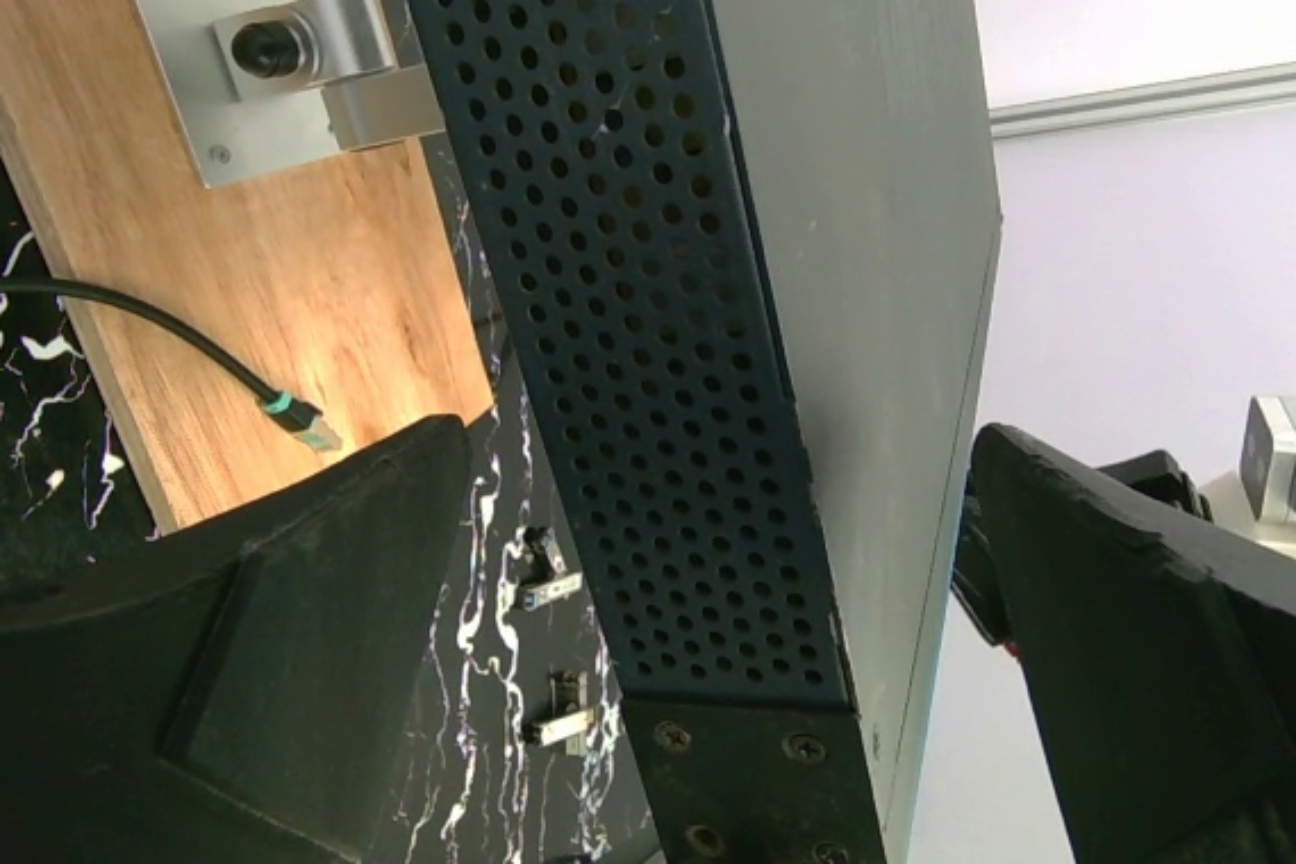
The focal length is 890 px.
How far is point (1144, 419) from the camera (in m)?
0.925
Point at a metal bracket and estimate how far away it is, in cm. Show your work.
Position in the image: (285, 78)
Endpoints: (160, 66), (378, 10)
Size in pixels = √((378 - 160)² + (66 - 10)²) = 225 px
Physical size ≈ 9.0 cm
Distance = focal length · physical size / size in pixels = 890 · 9.0 / 225 = 35.6 cm
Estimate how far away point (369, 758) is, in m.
0.109
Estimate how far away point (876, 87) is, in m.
0.201
